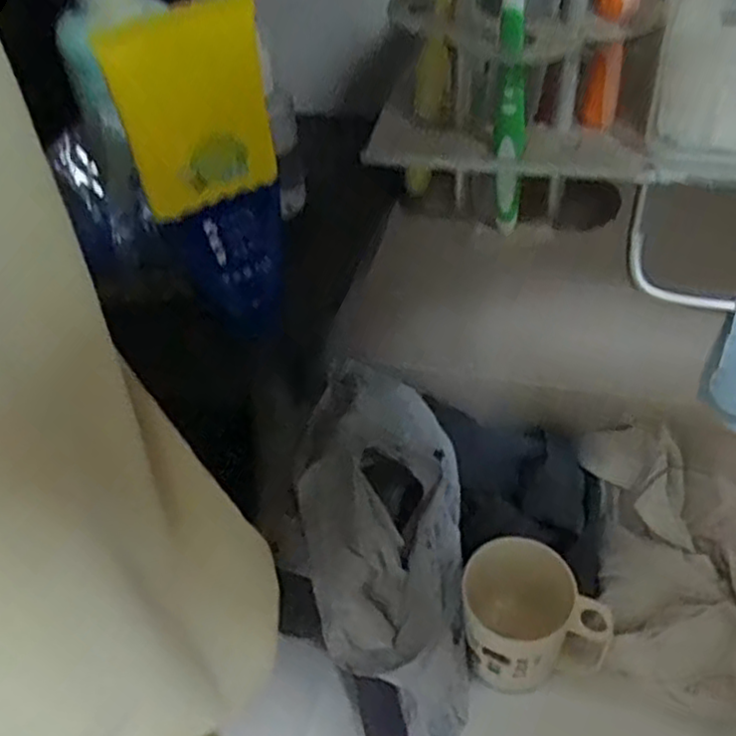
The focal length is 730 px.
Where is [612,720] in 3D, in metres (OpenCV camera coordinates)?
(0.187, 0.270, 0.555)

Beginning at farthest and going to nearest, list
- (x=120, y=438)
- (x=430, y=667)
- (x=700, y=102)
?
1. (x=430, y=667)
2. (x=700, y=102)
3. (x=120, y=438)

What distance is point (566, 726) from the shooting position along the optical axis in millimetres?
567

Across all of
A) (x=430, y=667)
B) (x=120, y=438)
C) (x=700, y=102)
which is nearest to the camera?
(x=120, y=438)

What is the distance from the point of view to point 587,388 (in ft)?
1.814

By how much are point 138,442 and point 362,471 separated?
249mm

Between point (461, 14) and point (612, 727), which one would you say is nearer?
point (461, 14)

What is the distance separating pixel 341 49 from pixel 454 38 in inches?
4.37

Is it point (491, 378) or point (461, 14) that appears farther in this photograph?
point (491, 378)

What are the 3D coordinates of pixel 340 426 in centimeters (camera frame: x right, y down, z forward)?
(-1.9, 4.2, 52.7)

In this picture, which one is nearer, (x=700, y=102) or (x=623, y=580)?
(x=700, y=102)

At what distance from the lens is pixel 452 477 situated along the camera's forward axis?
56.3cm

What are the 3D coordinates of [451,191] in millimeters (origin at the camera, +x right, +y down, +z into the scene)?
(43, -90, 371)

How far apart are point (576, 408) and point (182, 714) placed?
13.91 inches

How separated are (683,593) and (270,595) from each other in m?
0.308

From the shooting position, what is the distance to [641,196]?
1.030 feet

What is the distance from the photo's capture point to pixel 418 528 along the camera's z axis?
0.530 metres

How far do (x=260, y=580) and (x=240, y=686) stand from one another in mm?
75

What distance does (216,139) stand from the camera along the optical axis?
0.258 metres

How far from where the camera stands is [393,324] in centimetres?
57.3

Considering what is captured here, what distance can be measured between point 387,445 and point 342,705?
0.734 feet

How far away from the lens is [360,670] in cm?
51.1

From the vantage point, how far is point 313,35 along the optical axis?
412 millimetres
